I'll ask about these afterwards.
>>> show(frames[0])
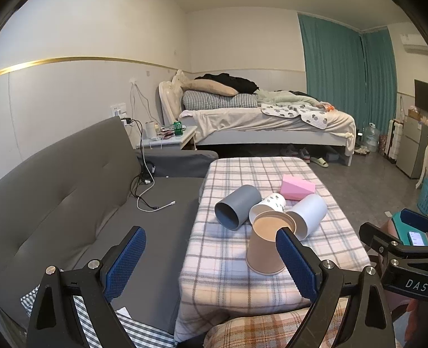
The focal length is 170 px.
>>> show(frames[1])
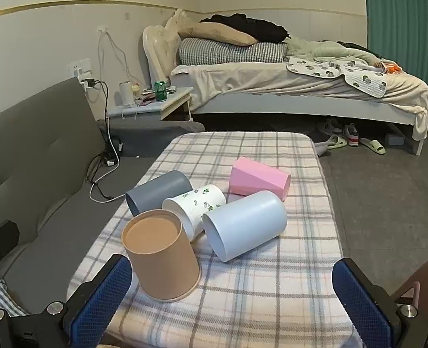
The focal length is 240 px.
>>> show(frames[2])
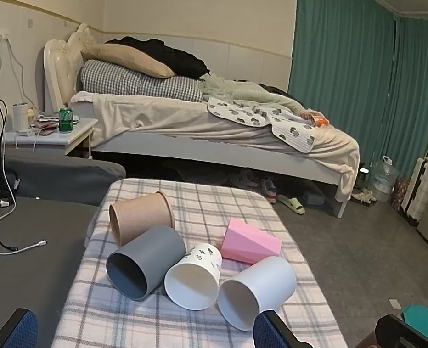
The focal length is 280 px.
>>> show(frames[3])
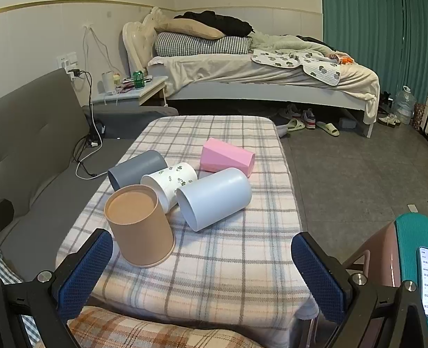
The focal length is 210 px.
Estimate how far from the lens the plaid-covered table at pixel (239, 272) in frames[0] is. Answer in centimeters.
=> 27.3 cm.
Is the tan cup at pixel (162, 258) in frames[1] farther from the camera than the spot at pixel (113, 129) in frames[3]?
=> No.
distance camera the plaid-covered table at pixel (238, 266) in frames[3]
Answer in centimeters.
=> 27.2 cm.
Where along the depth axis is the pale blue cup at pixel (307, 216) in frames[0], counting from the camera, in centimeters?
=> 29.5 cm.
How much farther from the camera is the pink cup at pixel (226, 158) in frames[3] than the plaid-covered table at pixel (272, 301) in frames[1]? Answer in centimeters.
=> 14.8 cm.
